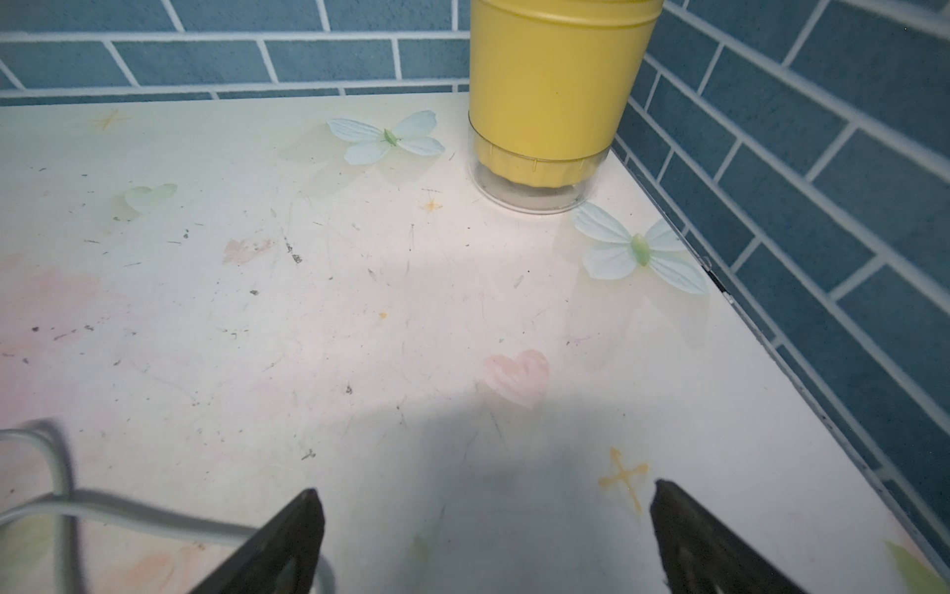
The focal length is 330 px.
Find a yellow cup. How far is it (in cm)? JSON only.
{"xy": [555, 52], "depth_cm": 17.7}
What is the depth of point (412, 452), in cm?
15.9
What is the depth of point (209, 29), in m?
0.313
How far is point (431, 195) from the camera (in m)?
0.277
